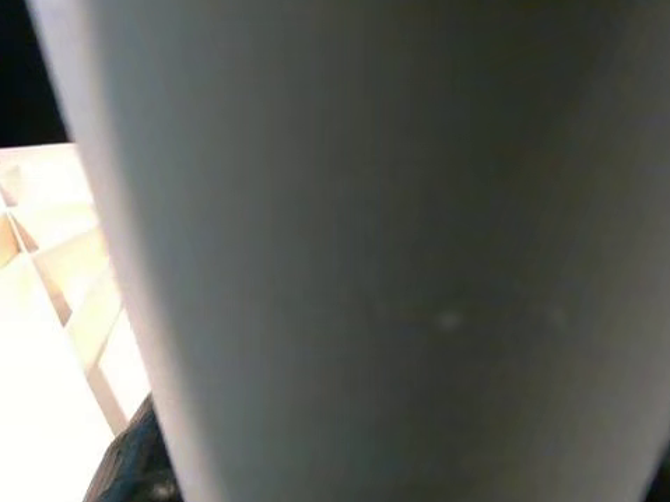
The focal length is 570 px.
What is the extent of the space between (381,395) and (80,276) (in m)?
0.294

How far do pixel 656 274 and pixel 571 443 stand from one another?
18 mm

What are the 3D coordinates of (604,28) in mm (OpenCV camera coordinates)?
(18, -15, 38)

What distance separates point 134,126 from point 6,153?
1.666ft

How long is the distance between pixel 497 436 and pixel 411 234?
0.075ft

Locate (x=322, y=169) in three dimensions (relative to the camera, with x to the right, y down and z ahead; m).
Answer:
(-0.001, -0.006, 0.040)

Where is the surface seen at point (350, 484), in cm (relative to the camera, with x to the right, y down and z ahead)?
(0.1, 2.2, 5.5)

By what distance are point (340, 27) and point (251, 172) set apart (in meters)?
0.012

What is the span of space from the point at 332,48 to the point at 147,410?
49 mm

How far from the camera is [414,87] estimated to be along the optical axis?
3.7cm

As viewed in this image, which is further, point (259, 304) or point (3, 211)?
point (3, 211)

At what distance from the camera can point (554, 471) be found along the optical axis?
0.056 meters

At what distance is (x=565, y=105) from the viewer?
0.039m

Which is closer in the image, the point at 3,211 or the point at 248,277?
the point at 248,277

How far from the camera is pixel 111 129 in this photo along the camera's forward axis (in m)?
0.045

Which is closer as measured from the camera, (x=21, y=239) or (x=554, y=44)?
(x=554, y=44)

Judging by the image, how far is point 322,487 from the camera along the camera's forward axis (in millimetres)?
55

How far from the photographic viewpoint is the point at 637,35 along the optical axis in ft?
0.127

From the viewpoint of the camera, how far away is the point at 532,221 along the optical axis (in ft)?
0.140

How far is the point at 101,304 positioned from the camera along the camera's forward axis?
284 millimetres

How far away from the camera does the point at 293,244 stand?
0.043 m
